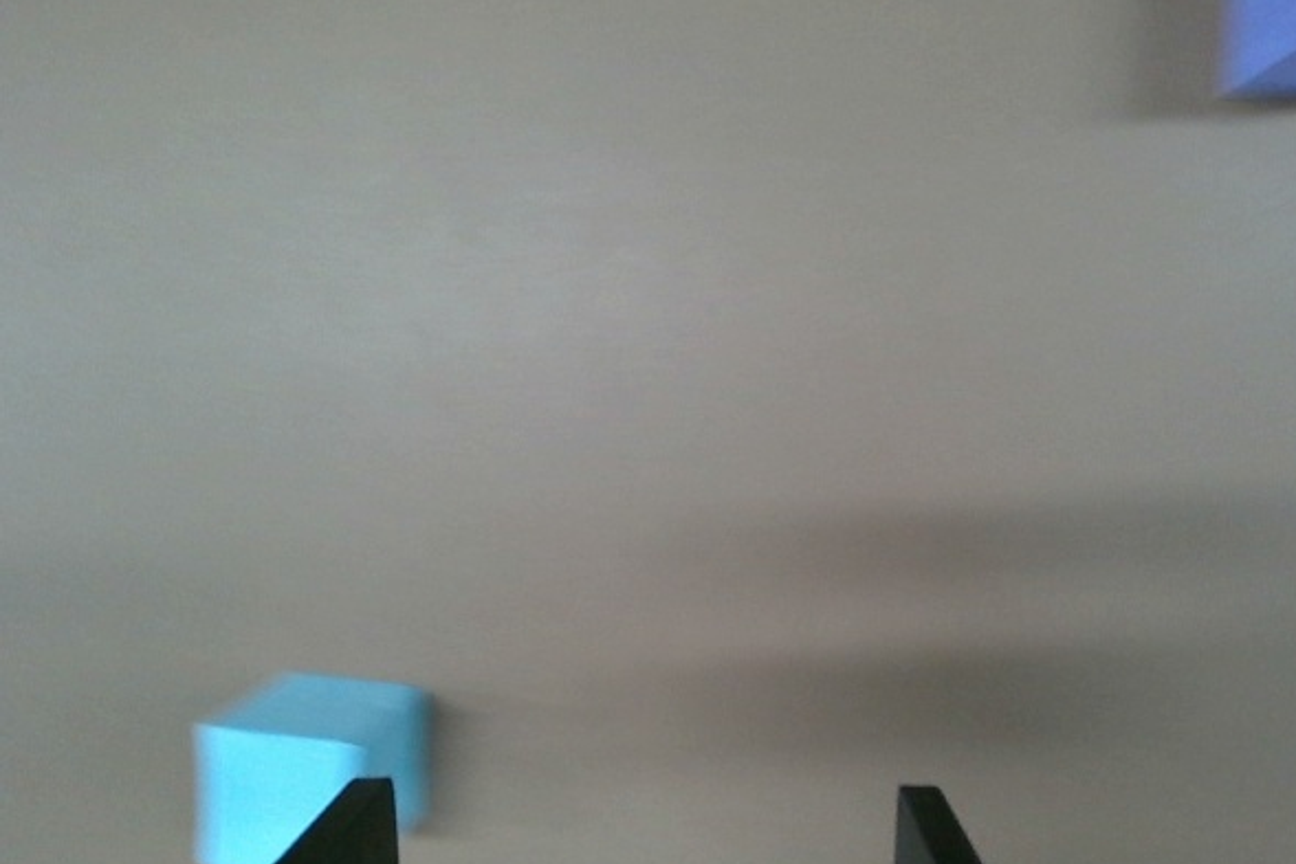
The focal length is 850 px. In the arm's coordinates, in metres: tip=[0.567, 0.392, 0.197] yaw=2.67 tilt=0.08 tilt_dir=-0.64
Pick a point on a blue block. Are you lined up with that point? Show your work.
Blue block: pixel (311, 772)
Going straight down, the gripper lands at: (717, 582)
Offset right in the image: about -0.150 m
Offset up in the image: about -0.060 m
Image right, in the arm's axes = (cos(yaw), sin(yaw)) = (cos(2.67), sin(2.67)) = (-0.891, 0.454)
Image up, in the arm's axes = (-sin(yaw), cos(yaw)) = (-0.454, -0.891)
Move = offset right * image right + offset up * image up = -0.150 * (-0.891, 0.454) + (-0.060) * (-0.454, -0.891) = (0.161, -0.015) m
New position = tip + move = (0.567, 0.392) + (0.161, -0.015) = (0.728, 0.377) m
Length of the move = sqrt(0.161^2 + (-0.015)^2) = 0.162 m
Lined up (within 0.02 m)? 0.162 >= 0.02, so no
